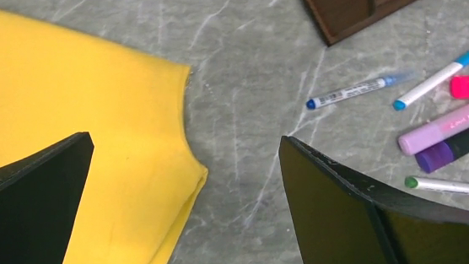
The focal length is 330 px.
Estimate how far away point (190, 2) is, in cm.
36.6
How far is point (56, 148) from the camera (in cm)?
12.1
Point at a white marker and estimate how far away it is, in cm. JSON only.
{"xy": [413, 182], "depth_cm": 36.7}
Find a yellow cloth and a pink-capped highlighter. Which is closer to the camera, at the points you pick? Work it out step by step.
Yellow cloth: pixel (18, 83), depth: about 31.9 cm
Pink-capped highlighter: pixel (453, 123), depth: about 36.8 cm
Depths: 31.9 < 36.8
Closer: yellow cloth
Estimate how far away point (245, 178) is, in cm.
36.1
